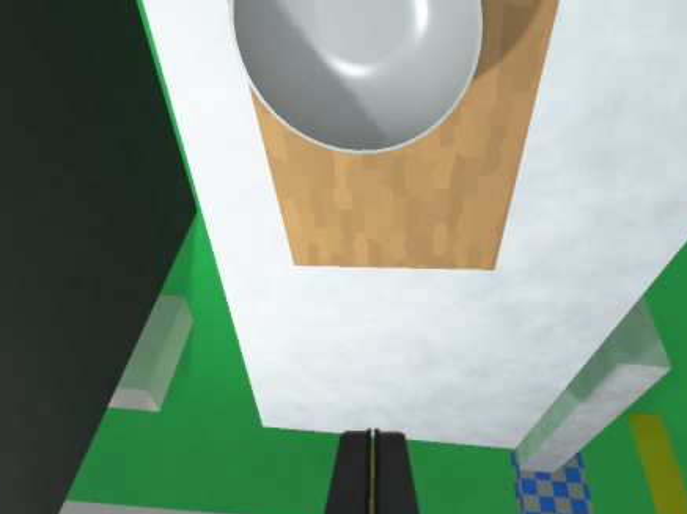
### How far apart are the jaw tips and point (497, 107), in millimeters?
367 mm

### How far away does the bowl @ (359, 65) sit from the point where this was shot, in millimeters?
385 mm

### In the direction the gripper is pointing, how far off is point (518, 0), in millimeters?
339 mm

### Distance the end effector must still advance to draw level with point (650, 135), in millimeters?
343 mm

### Compute the lateral displacement of the bowl from the center of the fingertips. Answer in millimeters.
16 mm left

